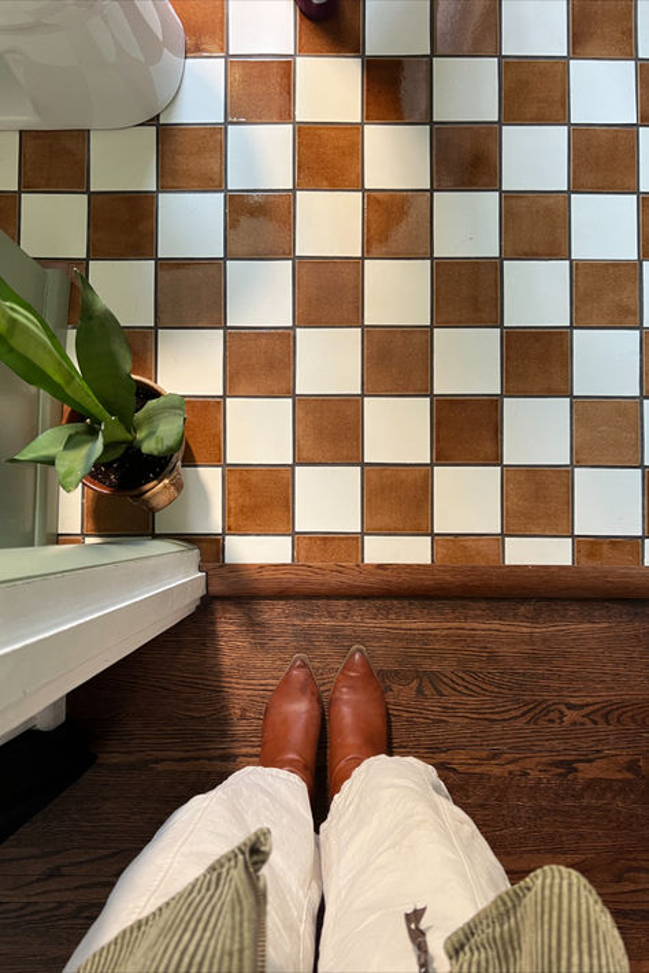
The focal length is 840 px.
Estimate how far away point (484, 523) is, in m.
1.336
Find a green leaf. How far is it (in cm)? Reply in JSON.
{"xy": [104, 356], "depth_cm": 102.3}
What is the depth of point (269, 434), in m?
1.338
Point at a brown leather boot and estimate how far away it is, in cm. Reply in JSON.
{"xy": [355, 719], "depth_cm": 127.3}
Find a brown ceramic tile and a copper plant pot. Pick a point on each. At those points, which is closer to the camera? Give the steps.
Brown ceramic tile: pixel (191, 293), depth ~ 133.5 cm
Copper plant pot: pixel (151, 489), depth ~ 120.4 cm
Comparison: 120.4 < 133.5
Answer: copper plant pot
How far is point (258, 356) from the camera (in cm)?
133.4
